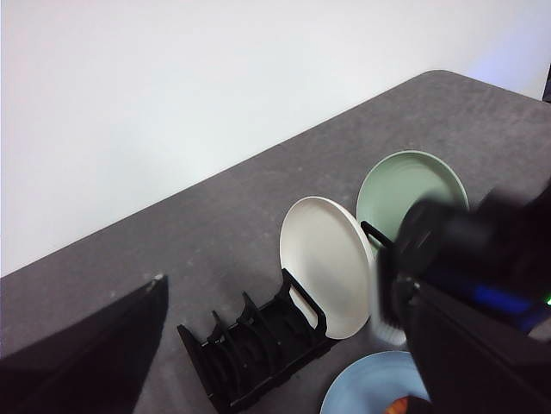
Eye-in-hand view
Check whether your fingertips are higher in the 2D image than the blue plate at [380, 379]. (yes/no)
Yes.
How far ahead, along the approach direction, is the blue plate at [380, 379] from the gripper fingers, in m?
Looking down the gripper's axis, the fingertips are behind the blue plate at [380, 379] by 0.28 metres.
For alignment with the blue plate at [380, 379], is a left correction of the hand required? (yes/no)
no
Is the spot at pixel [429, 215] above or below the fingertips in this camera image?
In the camera image, the spot at pixel [429, 215] is above the fingertips.
